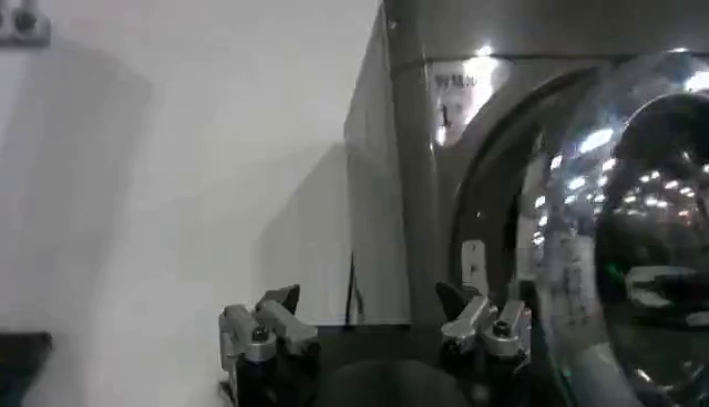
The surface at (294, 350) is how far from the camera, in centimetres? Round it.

13 cm

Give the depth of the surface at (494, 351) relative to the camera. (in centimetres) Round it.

13 cm

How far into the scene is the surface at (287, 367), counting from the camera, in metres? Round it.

0.13 m

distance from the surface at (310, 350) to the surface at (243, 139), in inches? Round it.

14 in

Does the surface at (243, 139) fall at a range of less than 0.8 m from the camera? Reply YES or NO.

YES

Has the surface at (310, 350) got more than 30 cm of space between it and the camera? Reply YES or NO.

NO

